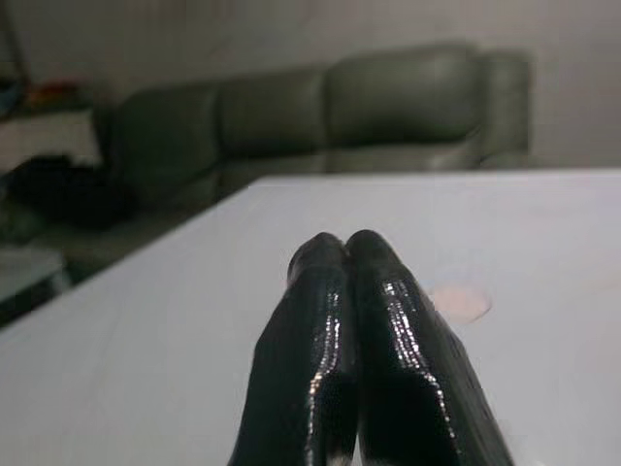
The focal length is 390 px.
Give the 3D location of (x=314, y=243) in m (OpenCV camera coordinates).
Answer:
(0.001, 0.003, 0.092)

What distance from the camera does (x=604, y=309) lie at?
28.2 centimetres

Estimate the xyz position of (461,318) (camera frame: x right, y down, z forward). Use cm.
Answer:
(11.0, 6.6, 29.0)

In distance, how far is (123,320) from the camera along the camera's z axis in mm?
341

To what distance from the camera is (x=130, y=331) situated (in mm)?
323

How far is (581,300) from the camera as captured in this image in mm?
295

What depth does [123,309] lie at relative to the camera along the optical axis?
1.181 ft

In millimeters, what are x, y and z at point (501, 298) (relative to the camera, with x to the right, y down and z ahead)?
(148, 55, 308)

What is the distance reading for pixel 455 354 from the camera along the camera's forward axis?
0.063 meters

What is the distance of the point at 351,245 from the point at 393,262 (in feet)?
0.061

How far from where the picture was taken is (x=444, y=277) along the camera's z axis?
348 mm

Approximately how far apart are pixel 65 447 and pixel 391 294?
24.3 cm

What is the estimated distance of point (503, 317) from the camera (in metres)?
0.285

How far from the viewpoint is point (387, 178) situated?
0.860 meters

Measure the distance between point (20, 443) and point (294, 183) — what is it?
686mm
